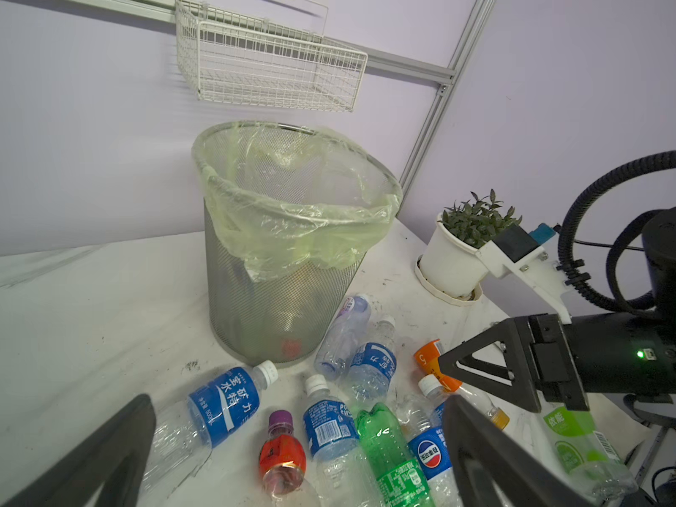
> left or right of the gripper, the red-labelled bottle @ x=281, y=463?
Left
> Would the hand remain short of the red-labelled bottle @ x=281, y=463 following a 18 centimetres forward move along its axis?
No
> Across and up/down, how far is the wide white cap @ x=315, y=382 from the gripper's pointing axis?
Right by 2.4 centimetres, down by 25.2 centimetres
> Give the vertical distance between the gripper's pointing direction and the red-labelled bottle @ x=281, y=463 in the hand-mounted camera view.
Down by 25.2 centimetres
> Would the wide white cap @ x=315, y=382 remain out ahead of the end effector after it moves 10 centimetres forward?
Yes
